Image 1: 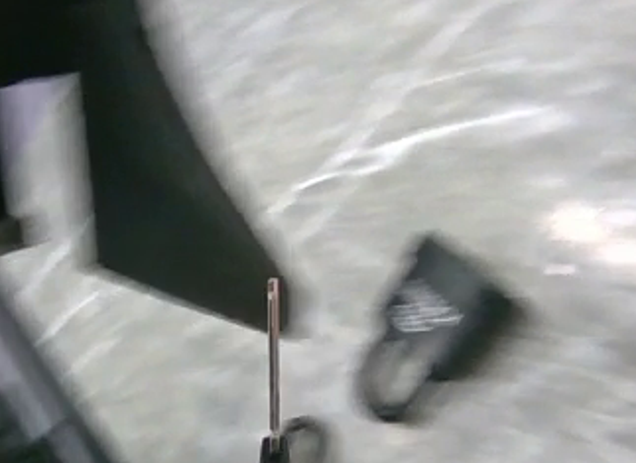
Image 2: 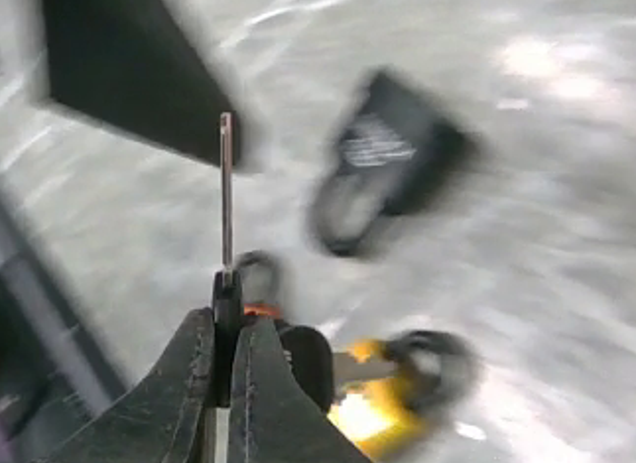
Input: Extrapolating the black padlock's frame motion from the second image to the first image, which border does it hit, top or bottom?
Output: bottom
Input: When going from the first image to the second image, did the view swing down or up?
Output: down
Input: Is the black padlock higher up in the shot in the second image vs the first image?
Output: yes
